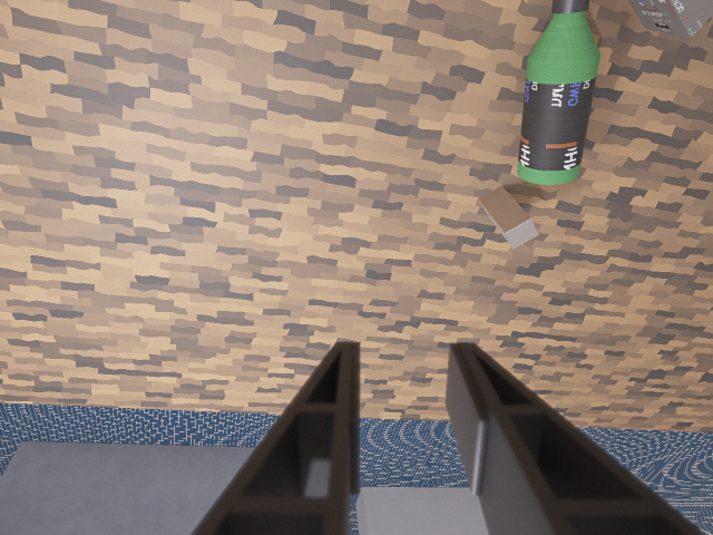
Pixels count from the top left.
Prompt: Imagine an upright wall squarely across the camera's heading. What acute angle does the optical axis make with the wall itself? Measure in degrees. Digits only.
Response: 35

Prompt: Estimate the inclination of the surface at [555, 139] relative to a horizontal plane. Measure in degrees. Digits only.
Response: 23

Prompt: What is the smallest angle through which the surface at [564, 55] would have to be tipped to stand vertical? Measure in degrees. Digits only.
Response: 51

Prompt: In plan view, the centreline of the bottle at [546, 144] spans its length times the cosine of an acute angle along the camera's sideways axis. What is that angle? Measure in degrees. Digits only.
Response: 83

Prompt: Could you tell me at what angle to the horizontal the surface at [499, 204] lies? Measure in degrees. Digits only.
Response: 90

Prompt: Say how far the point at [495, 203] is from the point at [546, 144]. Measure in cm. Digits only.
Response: 9

